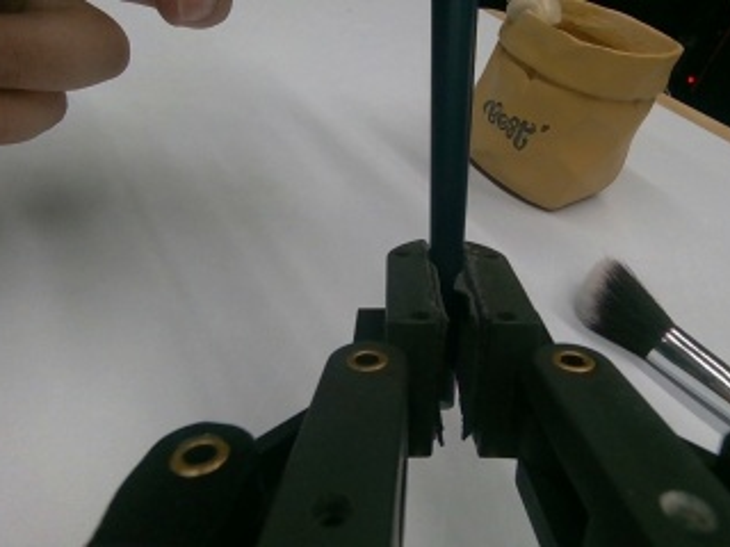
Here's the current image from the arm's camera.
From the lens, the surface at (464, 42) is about 7.0cm away.
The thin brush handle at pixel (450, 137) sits 7.5cm from the camera.
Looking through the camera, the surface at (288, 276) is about 18.1cm away.
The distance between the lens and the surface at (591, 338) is 17.8cm.
